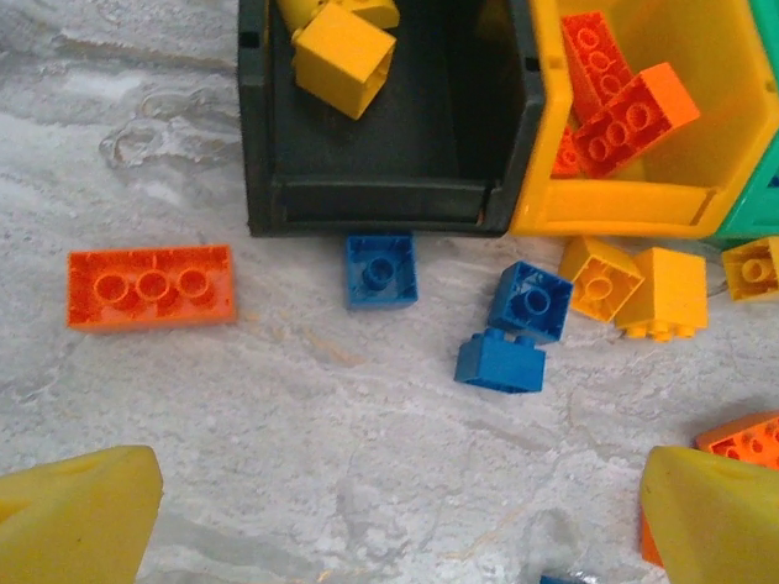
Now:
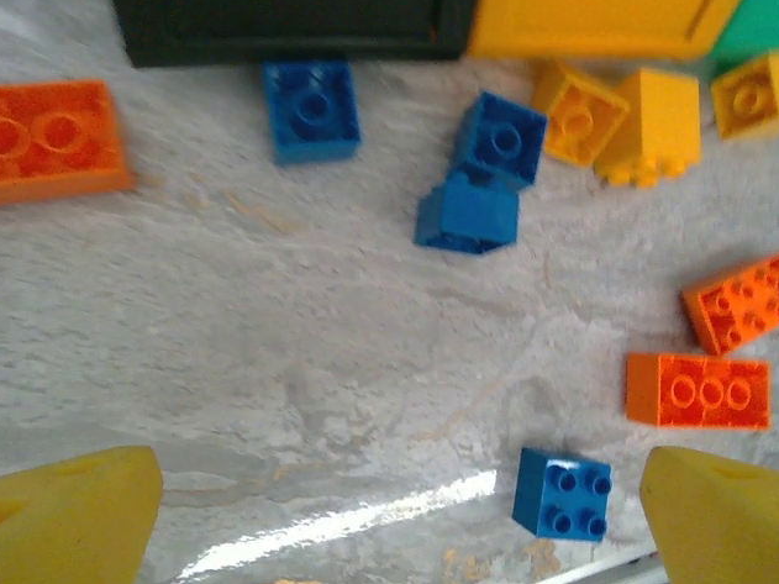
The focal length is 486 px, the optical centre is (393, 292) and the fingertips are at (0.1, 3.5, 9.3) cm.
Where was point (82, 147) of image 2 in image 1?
[206, 293]
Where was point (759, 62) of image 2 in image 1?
[761, 243]
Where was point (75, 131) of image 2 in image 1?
[203, 281]
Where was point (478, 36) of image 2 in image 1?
[518, 220]
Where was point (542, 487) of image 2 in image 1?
out of view
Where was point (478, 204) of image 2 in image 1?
[509, 356]
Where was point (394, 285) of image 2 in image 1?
[435, 415]
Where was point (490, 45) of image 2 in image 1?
[527, 228]
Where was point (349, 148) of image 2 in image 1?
[408, 303]
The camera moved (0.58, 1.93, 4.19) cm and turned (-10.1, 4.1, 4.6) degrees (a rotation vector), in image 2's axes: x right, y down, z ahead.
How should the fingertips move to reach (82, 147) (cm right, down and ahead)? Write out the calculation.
Same point in image 1: (206, 293)
Lens distortion: small
With the camera's turn undone = (206, 293) rotated by (10.1, -4.1, -4.6) degrees = (159, 222)
Shift in x = 159 - 82 = 77 px
Pixels from centre = 159 - 393 = -234 px
Depth = (focal length * move right - pixels from centre * move ahead) / shift = (486 * 0.58 - (-234) * 4.19) / 77 = (281.88 - (-980.46)) / 77 = 1262.34 / 77 = 16.4 cm
Right of the camera ≈ -10.7 cm
Down from the camera ≈ -4.9 cm
Offset = (right, down, depth) - fingertips = (-10.7, -4.9, 16.4) - (0.1, 3.5, 9.3) = (-10.8, -8.4, 7.1) cm
Between the fingers? no
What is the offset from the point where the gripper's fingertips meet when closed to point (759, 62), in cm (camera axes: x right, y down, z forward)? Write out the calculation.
Same point in image 1: (761, 243)
Lens distortion: small
With the camera's turn undone = (761, 243) rotated by (10.1, -4.1, -4.6) degrees = (713, 131)
Shift in y = 131 - 62 = 69 px
Pixels from centre = 131 - 292 = -161 px
Depth = (focal length * move down - pixels from centre * move ahead) / shift = (486 * 1.93 - (-161) * 4.19) / 69 = (937.98 - (-674.59)) / 69 = 1612.57 / 69 = 23.4 cm
Right of the camera ≈ 17.9 cm
Down from the camera ≈ -11.2 cm
Offset = (right, down, depth) - fingertips = (17.9, -11.2, 23.4) - (0.1, 3.5, 9.3) = (17.8, -14.7, 14.1) cm
Between the fingers? no
